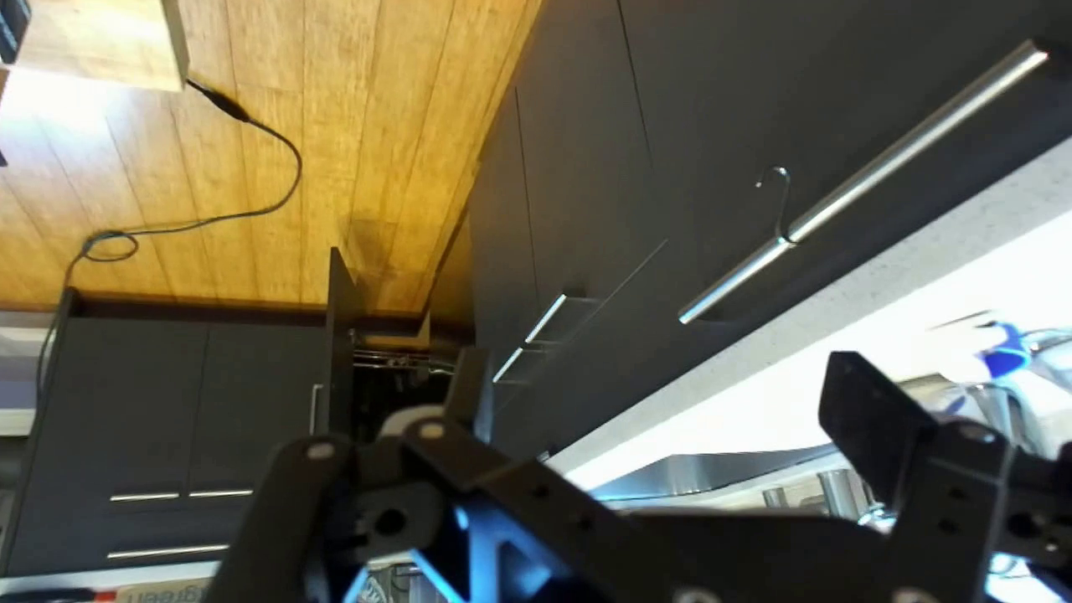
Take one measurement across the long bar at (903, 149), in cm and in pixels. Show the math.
True span ≈ 34.7 cm
Opposite edges: (678, 319), (1039, 48)
Span in pixels = √((1039 - 678)² + (319 - 48)²) = 451 px
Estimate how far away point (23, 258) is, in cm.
181.0
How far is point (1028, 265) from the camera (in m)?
0.37
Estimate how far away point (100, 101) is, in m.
1.34
